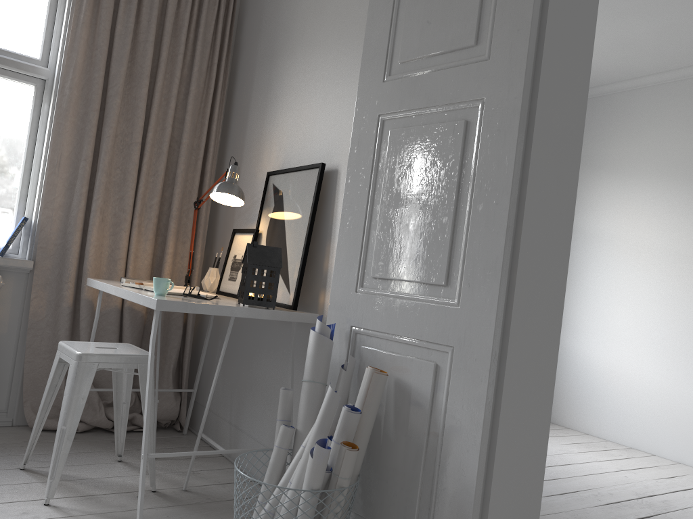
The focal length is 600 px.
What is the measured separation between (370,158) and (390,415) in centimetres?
84

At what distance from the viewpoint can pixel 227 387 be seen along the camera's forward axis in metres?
3.02

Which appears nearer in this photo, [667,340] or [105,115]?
[105,115]

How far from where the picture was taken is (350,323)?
200cm

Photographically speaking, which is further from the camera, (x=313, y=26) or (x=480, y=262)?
(x=313, y=26)

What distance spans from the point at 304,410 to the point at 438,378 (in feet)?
1.47

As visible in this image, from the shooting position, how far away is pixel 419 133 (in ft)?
6.19

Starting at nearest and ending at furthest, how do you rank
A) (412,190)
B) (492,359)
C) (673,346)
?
(492,359) < (412,190) < (673,346)

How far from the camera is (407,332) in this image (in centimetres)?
182

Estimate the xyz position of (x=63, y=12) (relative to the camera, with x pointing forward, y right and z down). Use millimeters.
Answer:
(3106, -1466, -1269)

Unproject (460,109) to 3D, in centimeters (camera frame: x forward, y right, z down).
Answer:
(179, 34, -44)

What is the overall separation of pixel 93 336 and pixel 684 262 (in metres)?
3.86

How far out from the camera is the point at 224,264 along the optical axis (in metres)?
2.97

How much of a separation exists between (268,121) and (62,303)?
1.36 metres

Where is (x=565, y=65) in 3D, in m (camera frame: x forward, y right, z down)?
(1.73, 0.63, -0.55)

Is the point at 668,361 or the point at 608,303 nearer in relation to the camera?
the point at 668,361

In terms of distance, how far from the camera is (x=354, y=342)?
198 centimetres

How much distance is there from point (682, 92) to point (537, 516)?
384 cm

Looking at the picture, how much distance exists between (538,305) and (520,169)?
39cm

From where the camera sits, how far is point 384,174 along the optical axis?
1971 millimetres

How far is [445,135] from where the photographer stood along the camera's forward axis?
181cm

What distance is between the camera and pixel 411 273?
1837 mm

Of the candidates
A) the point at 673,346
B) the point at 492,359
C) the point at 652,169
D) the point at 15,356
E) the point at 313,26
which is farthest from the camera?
the point at 652,169
